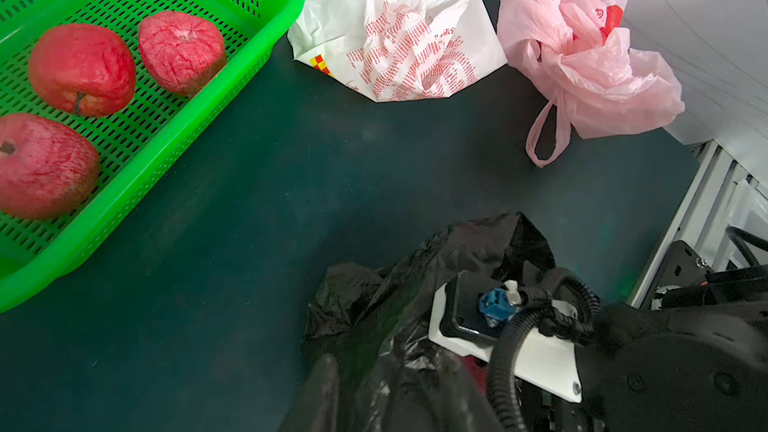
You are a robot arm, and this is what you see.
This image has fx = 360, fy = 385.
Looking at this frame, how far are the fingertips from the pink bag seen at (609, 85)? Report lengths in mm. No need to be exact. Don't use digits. Three hundred fifty-eight millimetres.
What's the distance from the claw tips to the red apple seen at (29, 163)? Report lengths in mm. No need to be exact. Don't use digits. Three hundred nine millimetres.
